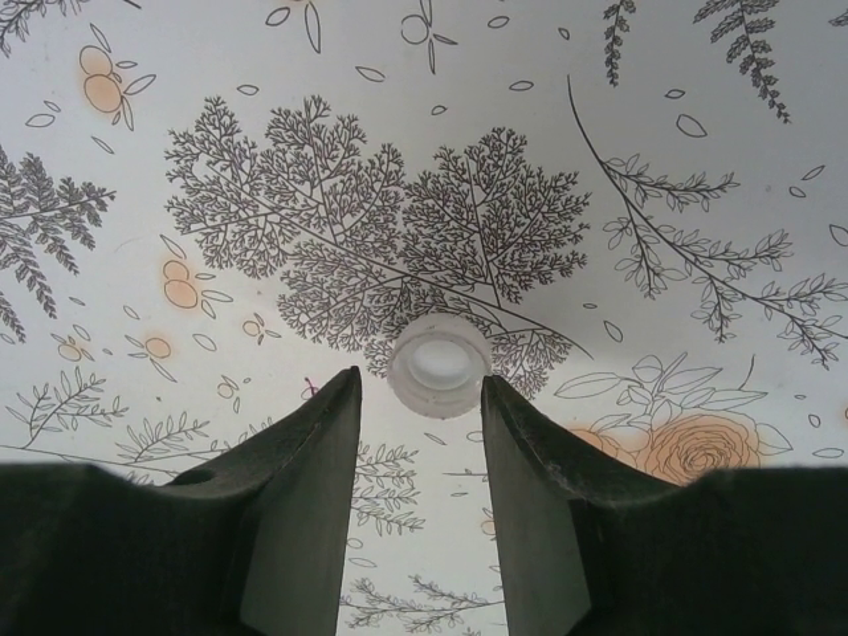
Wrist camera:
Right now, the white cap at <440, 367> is 1.6 cm from the gripper tips.
